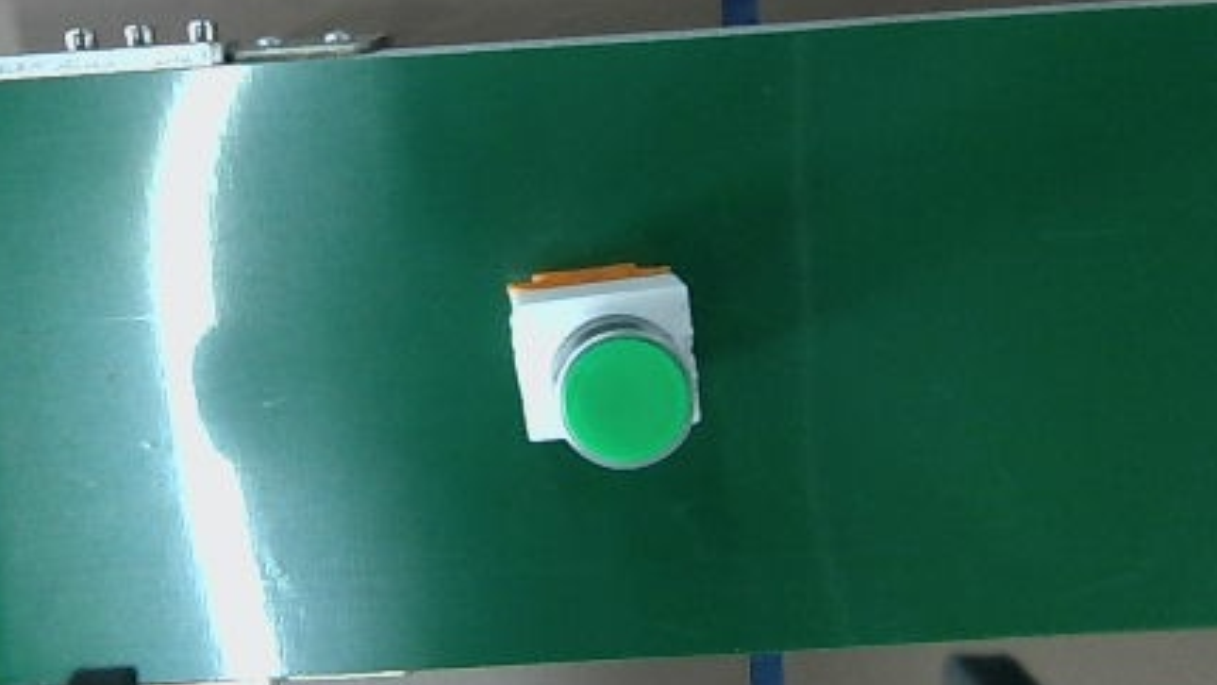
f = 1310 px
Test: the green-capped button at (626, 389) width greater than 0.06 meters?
no
